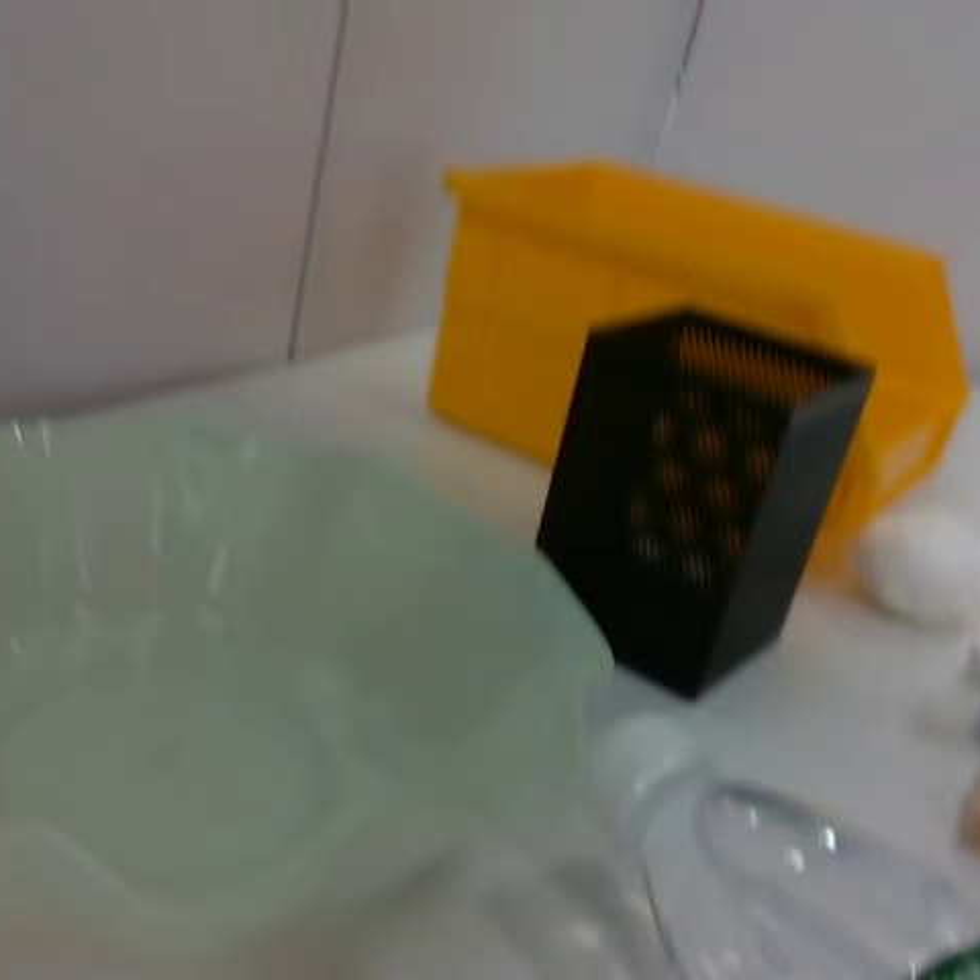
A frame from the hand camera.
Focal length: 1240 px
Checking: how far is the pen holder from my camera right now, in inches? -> About 14.9 inches.
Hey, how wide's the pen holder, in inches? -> About 3.7 inches.
